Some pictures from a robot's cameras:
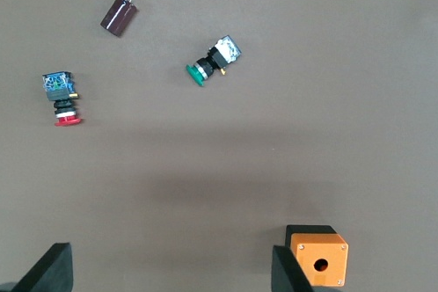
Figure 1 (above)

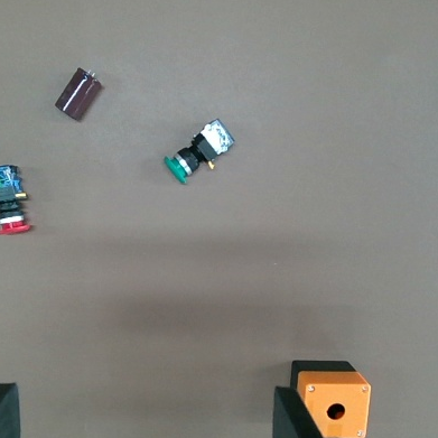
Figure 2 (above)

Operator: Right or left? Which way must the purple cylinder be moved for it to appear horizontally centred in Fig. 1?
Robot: right
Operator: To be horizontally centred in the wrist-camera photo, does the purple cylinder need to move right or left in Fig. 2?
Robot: right
